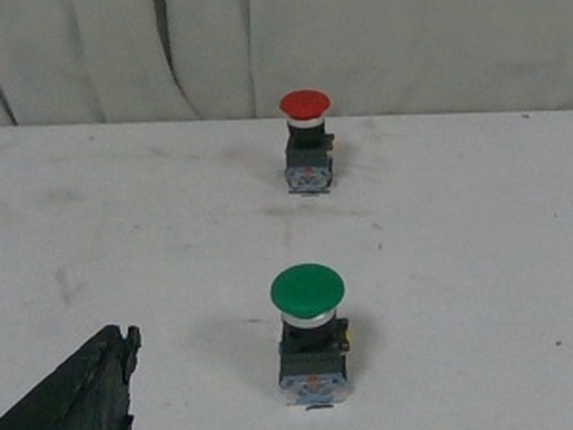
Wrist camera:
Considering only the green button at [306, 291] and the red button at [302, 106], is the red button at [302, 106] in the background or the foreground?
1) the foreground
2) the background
2

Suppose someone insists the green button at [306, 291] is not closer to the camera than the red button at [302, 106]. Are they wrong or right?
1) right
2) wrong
2

